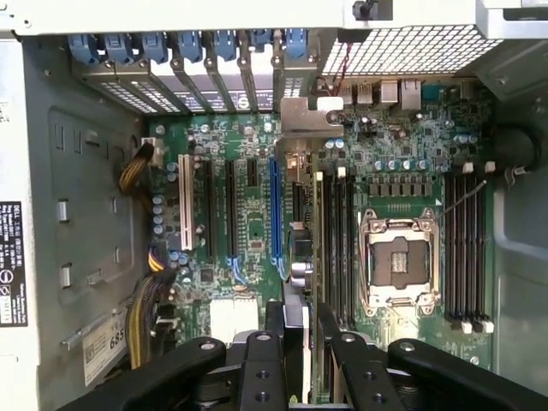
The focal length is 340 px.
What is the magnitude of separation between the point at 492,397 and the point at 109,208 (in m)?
0.248

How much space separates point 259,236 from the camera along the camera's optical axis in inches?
12.41

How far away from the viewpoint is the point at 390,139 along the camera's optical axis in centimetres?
31.2

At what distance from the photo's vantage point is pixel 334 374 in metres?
0.109

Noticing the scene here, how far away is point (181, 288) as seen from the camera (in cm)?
31.9

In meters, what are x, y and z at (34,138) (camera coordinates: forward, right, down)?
(0.174, -0.124, -0.037)

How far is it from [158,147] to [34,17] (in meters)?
0.144

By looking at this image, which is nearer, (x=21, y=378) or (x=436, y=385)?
(x=436, y=385)

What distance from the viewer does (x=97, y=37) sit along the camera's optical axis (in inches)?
7.59

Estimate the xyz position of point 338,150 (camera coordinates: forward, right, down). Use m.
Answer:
(0.310, 0.059, -0.054)

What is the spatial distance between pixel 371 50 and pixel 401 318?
0.785 feet

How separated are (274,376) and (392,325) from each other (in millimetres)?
266

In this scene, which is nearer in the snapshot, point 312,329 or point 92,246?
point 312,329

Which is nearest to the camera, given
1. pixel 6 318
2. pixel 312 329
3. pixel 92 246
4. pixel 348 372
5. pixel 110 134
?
pixel 348 372

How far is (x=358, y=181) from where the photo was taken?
0.313 metres

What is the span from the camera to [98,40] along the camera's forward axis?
19.4 cm

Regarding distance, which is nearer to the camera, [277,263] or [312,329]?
[312,329]

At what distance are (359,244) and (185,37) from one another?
0.730ft

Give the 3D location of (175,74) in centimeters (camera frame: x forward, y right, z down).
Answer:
(21.0, -6.2, -8.4)

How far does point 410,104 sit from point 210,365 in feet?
0.860

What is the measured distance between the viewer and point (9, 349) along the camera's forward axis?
17.5 centimetres

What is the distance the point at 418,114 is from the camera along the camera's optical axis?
30.3 cm

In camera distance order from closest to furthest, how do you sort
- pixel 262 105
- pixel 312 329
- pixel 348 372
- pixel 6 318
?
1. pixel 348 372
2. pixel 312 329
3. pixel 6 318
4. pixel 262 105
